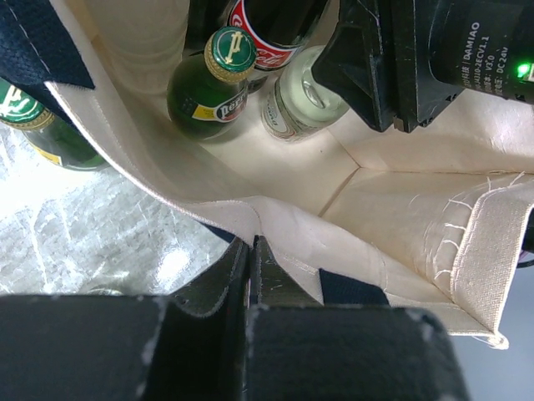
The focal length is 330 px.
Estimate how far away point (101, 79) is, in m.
0.117
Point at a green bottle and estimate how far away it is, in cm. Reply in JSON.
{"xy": [206, 92], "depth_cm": 22.2}
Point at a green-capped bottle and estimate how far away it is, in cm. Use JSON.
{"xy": [58, 142], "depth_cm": 19.5}
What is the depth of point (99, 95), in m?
0.111
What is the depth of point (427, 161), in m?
0.294
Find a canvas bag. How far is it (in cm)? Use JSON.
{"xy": [418, 215], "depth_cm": 23.1}
